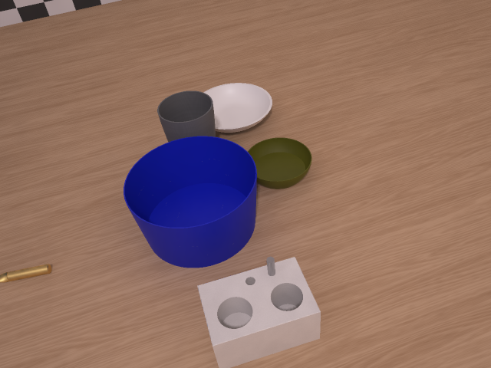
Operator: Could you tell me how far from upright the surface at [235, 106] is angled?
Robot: 87 deg.
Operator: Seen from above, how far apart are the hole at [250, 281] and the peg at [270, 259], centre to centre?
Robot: 2 centimeters.
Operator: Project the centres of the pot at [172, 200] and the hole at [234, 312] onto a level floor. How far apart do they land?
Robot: 14 centimeters.
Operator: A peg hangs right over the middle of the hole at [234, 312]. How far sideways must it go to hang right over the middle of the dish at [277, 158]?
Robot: 21 centimeters.
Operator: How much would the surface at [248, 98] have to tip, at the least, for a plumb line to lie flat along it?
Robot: 52 deg.
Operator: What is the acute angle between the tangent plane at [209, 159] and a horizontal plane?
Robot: 84 deg.
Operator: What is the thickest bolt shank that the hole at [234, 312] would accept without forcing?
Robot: 3 centimeters.
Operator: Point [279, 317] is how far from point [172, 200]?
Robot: 21 centimeters.
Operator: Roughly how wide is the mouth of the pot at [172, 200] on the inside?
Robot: 13 centimeters.
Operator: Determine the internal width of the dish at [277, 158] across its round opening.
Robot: 8 centimeters.
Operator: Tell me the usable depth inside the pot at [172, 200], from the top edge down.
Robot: 6 centimeters.
